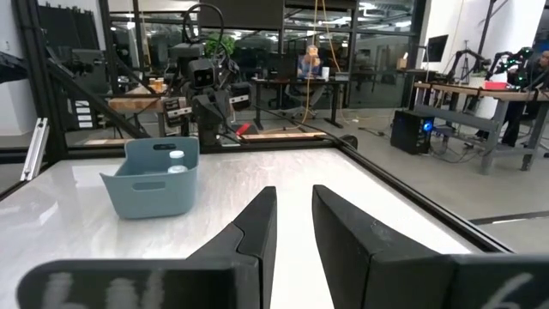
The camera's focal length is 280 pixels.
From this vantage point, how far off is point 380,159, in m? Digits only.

3.42

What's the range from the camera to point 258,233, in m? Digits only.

0.07

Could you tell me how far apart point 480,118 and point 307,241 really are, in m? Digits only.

3.62

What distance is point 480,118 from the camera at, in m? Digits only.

3.13

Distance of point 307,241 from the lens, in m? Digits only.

0.39

